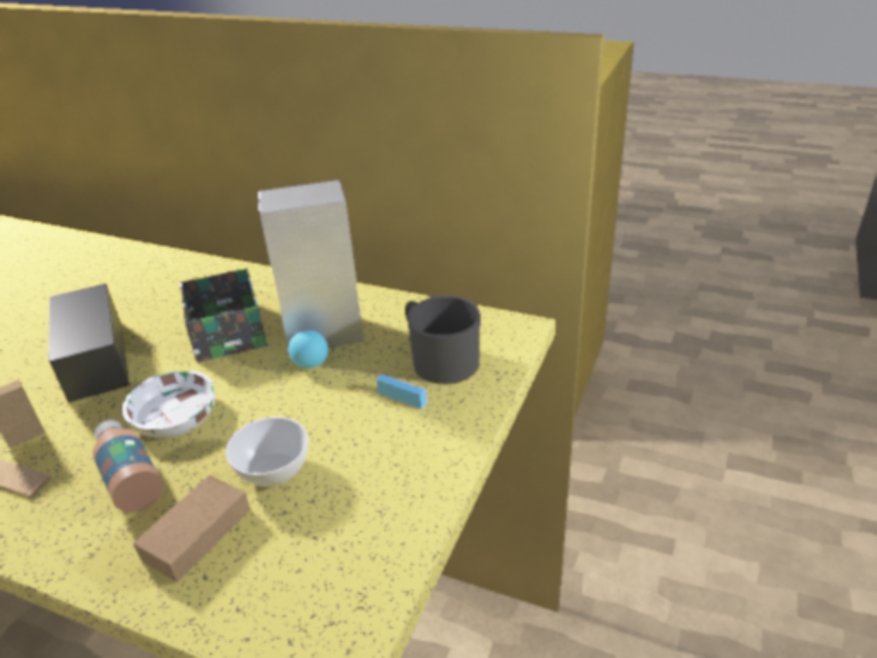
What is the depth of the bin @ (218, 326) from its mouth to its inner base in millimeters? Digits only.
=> 62
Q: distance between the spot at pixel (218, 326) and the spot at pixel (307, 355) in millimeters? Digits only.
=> 135
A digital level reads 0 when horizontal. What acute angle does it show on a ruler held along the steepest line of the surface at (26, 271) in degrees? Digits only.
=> 0
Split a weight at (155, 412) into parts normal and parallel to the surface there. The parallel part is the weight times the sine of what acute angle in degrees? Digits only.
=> 0
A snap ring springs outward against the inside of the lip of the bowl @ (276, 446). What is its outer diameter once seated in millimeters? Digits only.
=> 85
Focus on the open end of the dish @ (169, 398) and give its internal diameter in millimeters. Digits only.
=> 101
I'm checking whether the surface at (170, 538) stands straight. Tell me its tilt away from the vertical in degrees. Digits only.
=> 90
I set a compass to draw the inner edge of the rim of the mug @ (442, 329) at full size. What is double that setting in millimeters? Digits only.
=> 85
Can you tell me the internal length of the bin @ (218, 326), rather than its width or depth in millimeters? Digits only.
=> 110
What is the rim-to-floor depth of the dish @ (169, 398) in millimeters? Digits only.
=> 21
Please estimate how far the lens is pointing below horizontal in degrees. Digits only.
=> 36
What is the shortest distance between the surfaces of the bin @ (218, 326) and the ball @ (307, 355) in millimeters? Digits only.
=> 56
